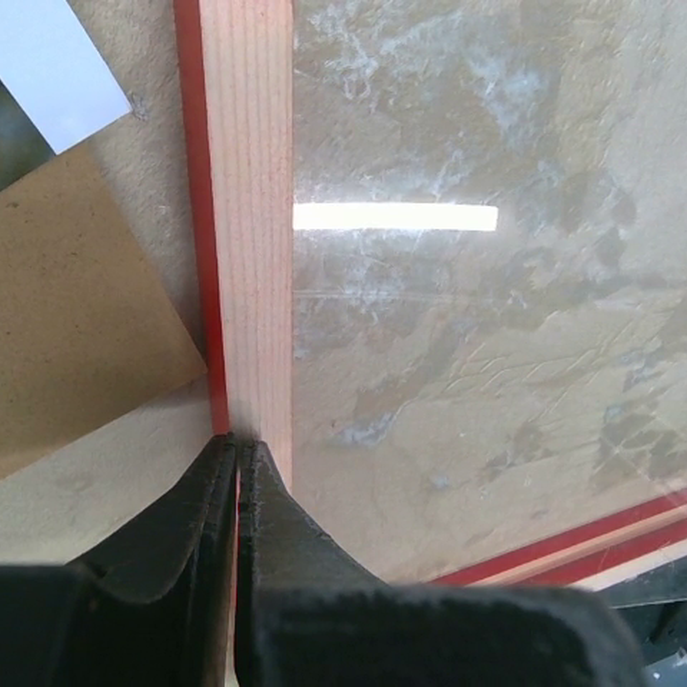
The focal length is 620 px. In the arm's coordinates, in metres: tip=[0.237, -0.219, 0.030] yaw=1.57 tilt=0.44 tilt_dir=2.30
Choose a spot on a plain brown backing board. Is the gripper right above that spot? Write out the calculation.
Plain brown backing board: at (7, 339)
Where the gripper would land: (223, 413)
Offset right in the picture ≈ -0.047 m
Offset up in the picture ≈ 0.031 m
Picture right, in the arm's axes = (cos(yaw), sin(yaw)) = (cos(1.57), sin(1.57)) = (0.001, 1.000)
Picture up, in the arm's axes = (-sin(yaw), cos(yaw)) = (-1.000, 0.001)
Move = offset right × picture right + offset up × picture up = -0.047 × (0.001, 1.000) + 0.031 × (-1.000, 0.001) = (-0.031, -0.047) m
Goal = tip + move = (0.237, -0.219) + (-0.031, -0.047) = (0.206, -0.266) m
Distance to move = √((-0.031)² + (-0.047)²) = 0.056 m
Lined up (within 0.02 m)? 0.056 ≥ 0.02, so no
